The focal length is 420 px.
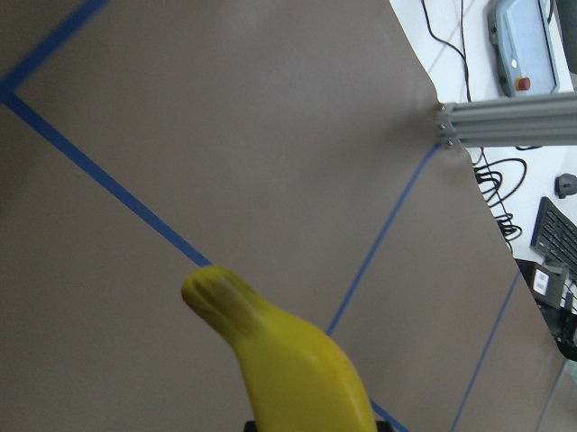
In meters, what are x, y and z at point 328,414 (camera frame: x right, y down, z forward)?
(0.012, 0.057, 0.120)

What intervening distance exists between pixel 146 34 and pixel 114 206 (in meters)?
0.144

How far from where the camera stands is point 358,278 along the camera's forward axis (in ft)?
1.599

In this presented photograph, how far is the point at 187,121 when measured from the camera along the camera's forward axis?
0.364 meters

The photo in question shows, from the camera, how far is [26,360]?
299 millimetres

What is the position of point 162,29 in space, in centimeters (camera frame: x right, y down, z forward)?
(-10.5, -15.8, 35.0)

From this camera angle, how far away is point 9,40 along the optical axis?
0.946 ft

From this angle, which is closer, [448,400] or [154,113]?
[154,113]

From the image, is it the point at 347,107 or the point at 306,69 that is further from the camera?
the point at 347,107

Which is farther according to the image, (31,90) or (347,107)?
(347,107)

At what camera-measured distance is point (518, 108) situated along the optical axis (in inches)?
20.13

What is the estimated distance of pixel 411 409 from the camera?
1.796ft

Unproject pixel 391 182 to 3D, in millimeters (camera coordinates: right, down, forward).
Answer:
(127, -44, 517)

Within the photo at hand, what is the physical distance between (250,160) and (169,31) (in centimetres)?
13.0

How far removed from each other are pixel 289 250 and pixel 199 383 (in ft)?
0.497

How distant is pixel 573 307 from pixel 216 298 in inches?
37.36

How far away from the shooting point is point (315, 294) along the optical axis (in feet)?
1.481

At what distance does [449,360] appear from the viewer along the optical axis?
59.3cm

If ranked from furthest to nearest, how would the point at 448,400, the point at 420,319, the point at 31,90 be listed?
1. the point at 448,400
2. the point at 420,319
3. the point at 31,90

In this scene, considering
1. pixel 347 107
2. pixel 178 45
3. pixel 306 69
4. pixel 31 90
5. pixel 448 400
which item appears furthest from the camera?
pixel 448 400

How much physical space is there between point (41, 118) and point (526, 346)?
787mm

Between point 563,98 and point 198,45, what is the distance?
413mm

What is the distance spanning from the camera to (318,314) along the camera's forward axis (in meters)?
0.454
